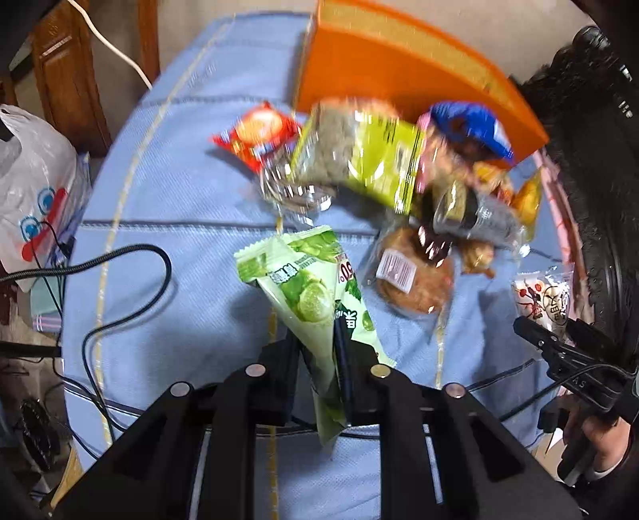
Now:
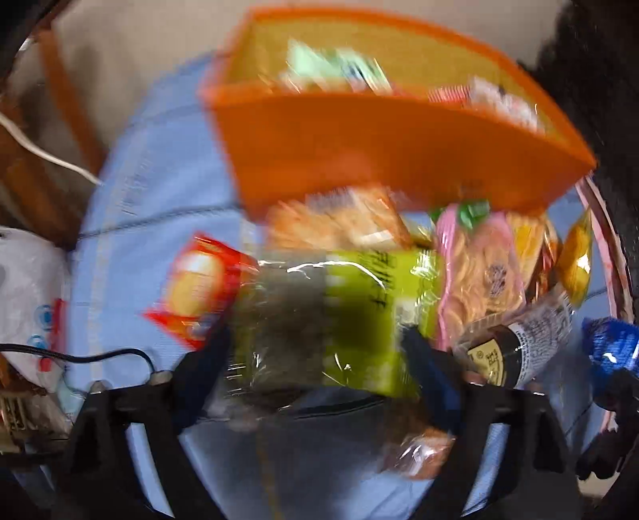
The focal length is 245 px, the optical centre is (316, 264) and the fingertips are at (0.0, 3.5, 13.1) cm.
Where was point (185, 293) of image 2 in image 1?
[251, 129]
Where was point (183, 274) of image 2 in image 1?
[252, 119]
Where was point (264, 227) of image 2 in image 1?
[306, 114]
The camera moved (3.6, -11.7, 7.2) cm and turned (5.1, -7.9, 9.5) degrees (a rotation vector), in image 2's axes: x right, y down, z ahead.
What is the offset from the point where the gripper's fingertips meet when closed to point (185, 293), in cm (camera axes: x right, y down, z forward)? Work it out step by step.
In image 1: (251, 129)
Lens distortion: too large to triangulate
Depth ≈ 14.6 cm
Right of the camera ≈ -8.7 cm
Down from the camera ≈ 1.9 cm
From the fingertips = (right, down, depth) - fingertips = (-8.7, 1.9, 14.6) - (0.0, 3.5, 13.1) = (-8.7, -1.6, 1.5) cm
Between the fingers? no
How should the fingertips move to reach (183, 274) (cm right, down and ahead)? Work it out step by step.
In image 1: (252, 119)
Lens distortion: too large to triangulate
Depth ≈ 14.9 cm
Right of the camera ≈ -9.0 cm
Down from the camera ≈ 0.7 cm
From the fingertips = (right, down, depth) - fingertips = (-9.0, 0.7, 14.9) - (0.0, 3.5, 13.1) = (-9.0, -2.8, 1.8) cm
Between the fingers? no
